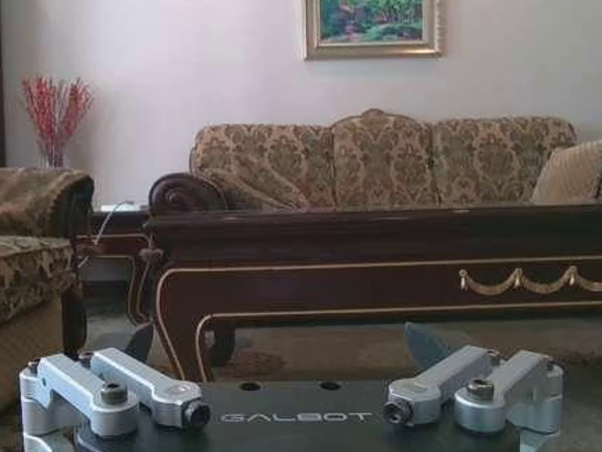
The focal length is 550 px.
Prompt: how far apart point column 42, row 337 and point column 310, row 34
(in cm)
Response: 232.7

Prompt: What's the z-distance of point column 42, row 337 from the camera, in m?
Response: 1.498

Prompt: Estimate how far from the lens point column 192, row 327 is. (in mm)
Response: 1078

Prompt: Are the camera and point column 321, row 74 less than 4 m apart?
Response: yes

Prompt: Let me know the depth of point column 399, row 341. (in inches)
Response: 81.4

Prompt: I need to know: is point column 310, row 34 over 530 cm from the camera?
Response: no

